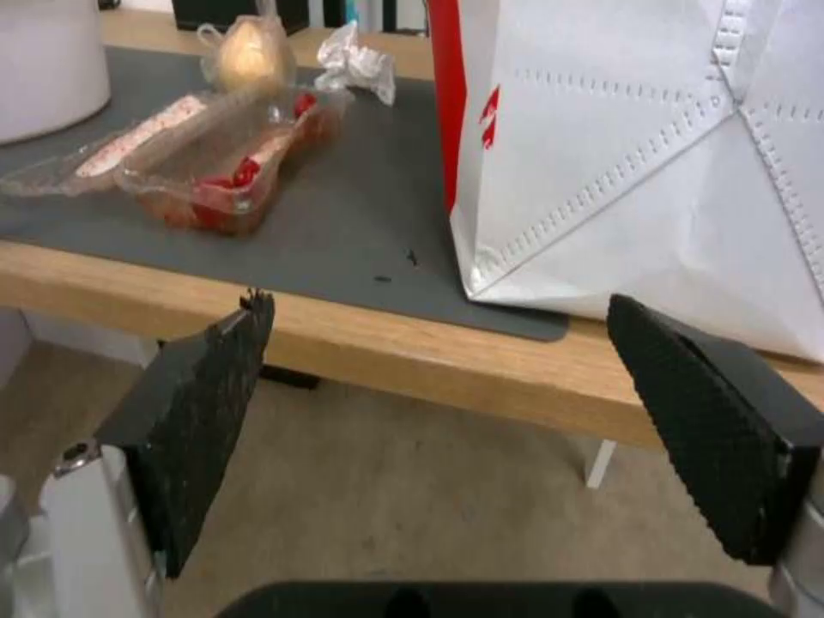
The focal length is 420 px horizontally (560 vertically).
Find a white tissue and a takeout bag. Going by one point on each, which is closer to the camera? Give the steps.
White tissue: at (353, 65), depth ≈ 49.4 cm
Takeout bag: at (633, 144), depth ≈ 18.9 cm
Compare the depths: 18.9 < 49.4
Closer: takeout bag
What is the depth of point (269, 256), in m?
0.284
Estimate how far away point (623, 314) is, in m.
0.122
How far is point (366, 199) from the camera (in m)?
0.339
